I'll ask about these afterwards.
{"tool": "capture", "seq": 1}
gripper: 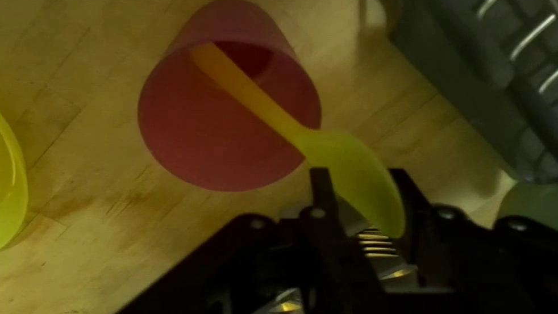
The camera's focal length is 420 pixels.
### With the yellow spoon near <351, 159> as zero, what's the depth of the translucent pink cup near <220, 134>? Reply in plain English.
It's 1.4 inches farther away.

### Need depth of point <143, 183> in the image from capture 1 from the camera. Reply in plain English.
About 11.8 inches from the camera.

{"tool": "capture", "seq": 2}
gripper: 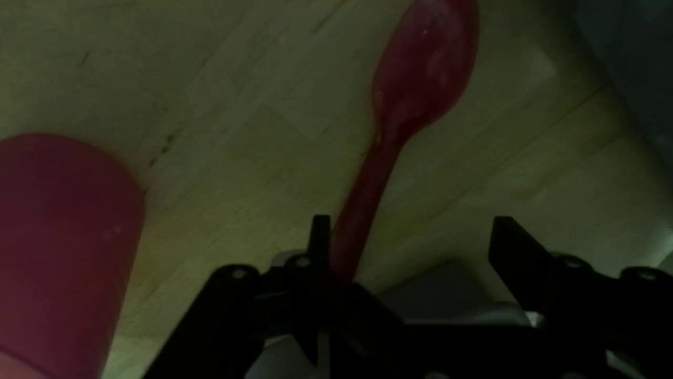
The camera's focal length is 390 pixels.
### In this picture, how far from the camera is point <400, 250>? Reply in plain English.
7.6 inches from the camera.

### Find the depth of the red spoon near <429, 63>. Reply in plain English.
Depth: 5.2 inches.

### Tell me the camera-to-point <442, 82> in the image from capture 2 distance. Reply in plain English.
Looks like 5.3 inches.

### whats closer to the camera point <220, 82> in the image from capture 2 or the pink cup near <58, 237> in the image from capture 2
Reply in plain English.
The pink cup near <58, 237> in the image from capture 2 is nearer the lens.

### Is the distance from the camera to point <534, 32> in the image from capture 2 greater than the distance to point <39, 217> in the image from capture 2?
Yes

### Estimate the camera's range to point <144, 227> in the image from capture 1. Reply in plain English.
It's roughly 12.9 inches from the lens.

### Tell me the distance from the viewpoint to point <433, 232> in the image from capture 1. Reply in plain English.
It's about 4.8 inches away.

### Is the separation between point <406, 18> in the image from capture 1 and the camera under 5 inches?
No

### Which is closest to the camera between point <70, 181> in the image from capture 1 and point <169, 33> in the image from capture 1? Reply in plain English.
The closer one is point <169, 33> in the image from capture 1.

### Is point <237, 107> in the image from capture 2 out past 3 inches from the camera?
Yes

